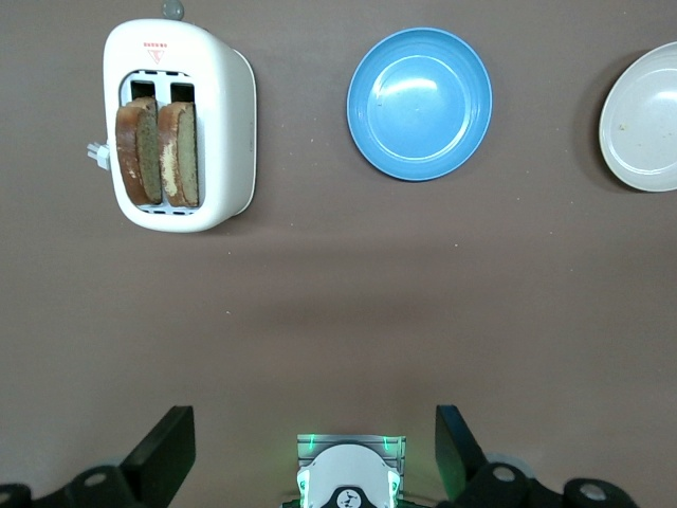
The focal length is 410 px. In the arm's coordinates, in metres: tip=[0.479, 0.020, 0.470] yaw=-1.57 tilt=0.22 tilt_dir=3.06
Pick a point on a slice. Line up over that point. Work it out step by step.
Slice: pixel (177, 115)
Spot straight below the gripper: (340, 204)
Offset right in the image ≈ -0.152 m
Offset up in the image ≈ 0.125 m
Image right, in the arm's axes = (cos(yaw), sin(yaw)) = (cos(-1.57), sin(-1.57)) = (0.001, -1.000)
Image up, in the arm's axes = (-sin(yaw), cos(yaw)) = (1.000, 0.001)
Move = offset right · image right + offset up · image up = -0.152 · (0.001, -1.000) + 0.125 · (1.000, 0.001) = (0.125, 0.152) m
Goal = tip + move = (0.479, 0.020) + (0.125, 0.152) = (0.604, 0.172) m
Length of the move = √(0.125² + 0.152²) = 0.197 m
Already lined up (within 0.02 m)? 0.197 ≥ 0.02, so no
